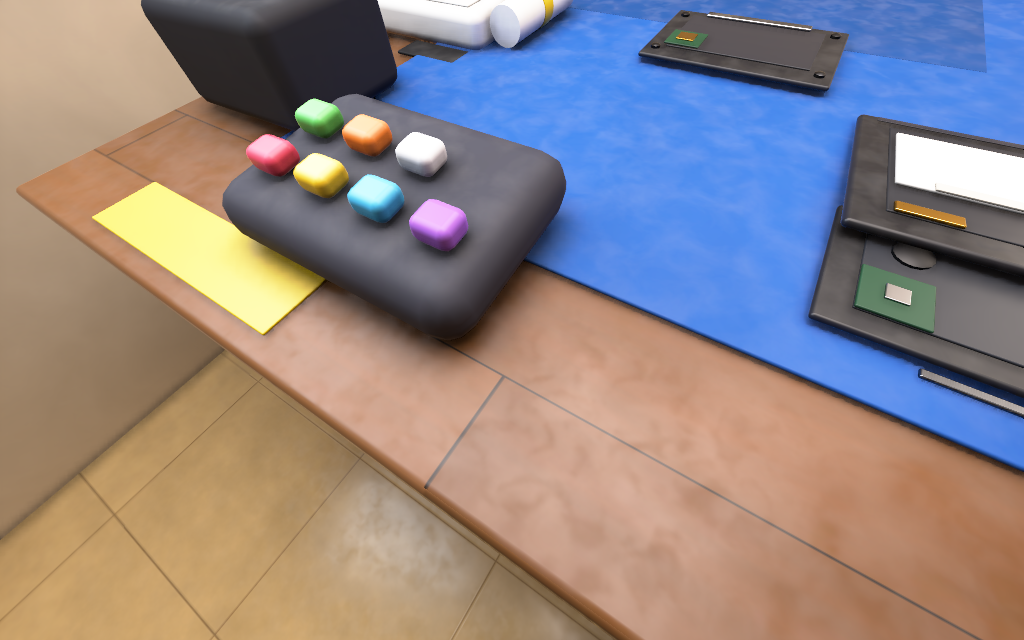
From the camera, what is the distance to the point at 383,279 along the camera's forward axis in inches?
13.75

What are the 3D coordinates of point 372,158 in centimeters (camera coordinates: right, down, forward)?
(-15.1, -17.5, 42.5)

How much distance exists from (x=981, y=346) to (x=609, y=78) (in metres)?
0.596

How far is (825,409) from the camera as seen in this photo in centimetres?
32.9

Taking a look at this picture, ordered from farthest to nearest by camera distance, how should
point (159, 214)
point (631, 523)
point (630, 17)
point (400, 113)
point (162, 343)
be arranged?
point (162, 343), point (630, 17), point (159, 214), point (400, 113), point (631, 523)

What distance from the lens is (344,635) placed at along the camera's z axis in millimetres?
856

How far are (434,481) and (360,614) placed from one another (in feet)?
2.692

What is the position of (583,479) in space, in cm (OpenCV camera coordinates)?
(5.6, 12.5, 30.7)

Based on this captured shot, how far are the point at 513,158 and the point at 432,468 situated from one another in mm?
306

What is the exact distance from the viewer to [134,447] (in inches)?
44.40

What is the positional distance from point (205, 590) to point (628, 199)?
4.067ft

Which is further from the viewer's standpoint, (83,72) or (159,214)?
(83,72)

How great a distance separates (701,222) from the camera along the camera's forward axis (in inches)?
17.90

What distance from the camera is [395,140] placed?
0.437 meters

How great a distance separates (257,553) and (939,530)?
1.219 metres

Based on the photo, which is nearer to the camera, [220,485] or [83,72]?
[83,72]

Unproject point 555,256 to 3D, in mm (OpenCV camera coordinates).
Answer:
(48, -70, 436)

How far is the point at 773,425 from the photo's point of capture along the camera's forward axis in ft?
1.062

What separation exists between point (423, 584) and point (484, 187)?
91.8cm

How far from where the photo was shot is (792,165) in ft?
1.663

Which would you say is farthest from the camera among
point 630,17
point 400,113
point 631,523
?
point 630,17

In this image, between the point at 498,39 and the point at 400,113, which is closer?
the point at 400,113

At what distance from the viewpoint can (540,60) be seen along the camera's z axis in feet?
2.372
